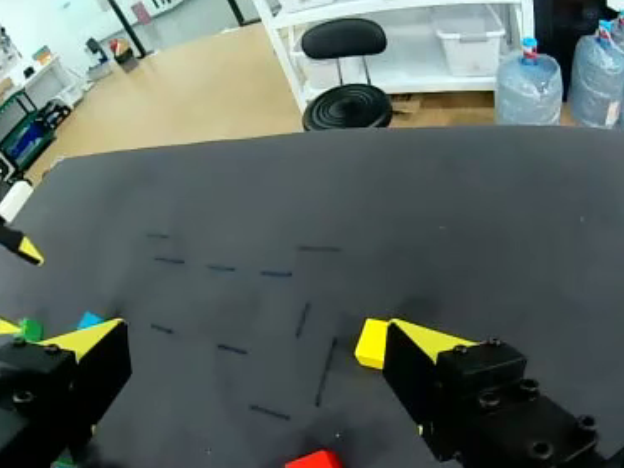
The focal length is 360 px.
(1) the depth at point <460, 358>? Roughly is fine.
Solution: The depth is 8 cm.
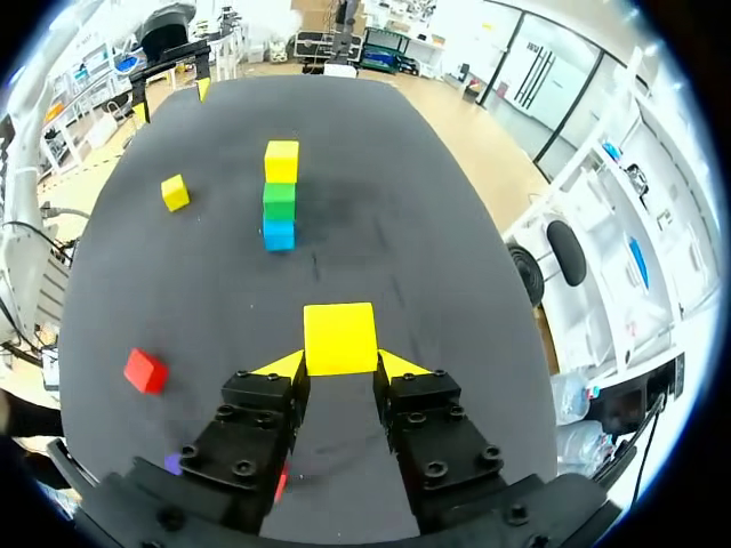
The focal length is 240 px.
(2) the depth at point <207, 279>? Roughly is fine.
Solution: The depth is 22 cm.
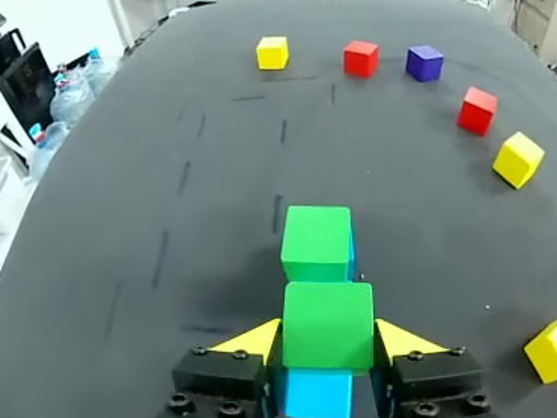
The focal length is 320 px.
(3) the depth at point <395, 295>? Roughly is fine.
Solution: The depth is 18 cm.
